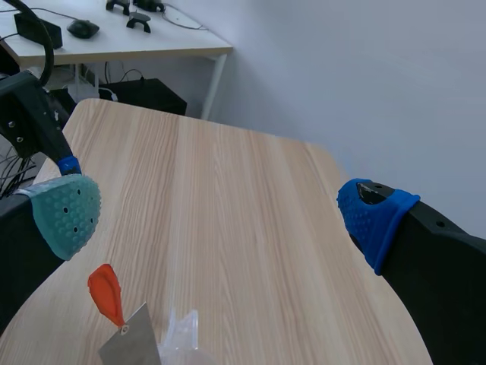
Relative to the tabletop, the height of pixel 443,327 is 315 millimeters.
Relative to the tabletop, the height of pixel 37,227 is 293 millimeters.
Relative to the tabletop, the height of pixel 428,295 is 317 millimeters.
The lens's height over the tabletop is 373 millimeters.
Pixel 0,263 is 293 millimeters above the tabletop.
